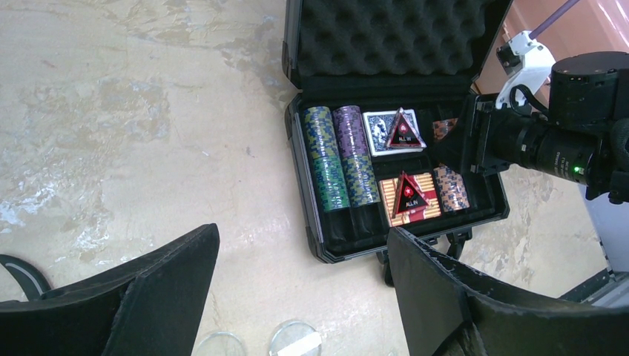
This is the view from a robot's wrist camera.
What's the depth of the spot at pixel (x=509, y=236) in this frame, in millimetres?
551
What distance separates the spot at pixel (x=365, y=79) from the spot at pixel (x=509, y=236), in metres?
0.374
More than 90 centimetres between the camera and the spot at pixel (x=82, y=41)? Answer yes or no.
no
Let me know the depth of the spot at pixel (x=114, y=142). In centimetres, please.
36.5
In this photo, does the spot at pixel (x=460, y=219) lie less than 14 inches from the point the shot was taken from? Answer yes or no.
no
